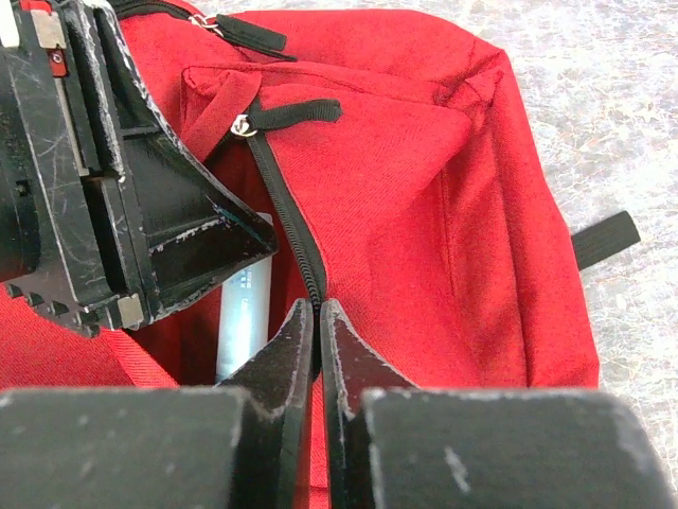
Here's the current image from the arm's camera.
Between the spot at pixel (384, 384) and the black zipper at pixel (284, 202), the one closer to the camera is the spot at pixel (384, 384).
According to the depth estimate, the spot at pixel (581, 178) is 14.0 inches from the camera.
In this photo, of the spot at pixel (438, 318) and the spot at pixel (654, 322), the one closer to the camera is the spot at pixel (438, 318).
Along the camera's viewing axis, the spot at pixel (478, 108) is 11.7 inches out.
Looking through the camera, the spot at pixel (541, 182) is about 10.9 inches away.
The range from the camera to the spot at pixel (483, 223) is 11.5 inches.
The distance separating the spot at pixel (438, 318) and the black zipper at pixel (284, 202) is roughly 4.4 inches.
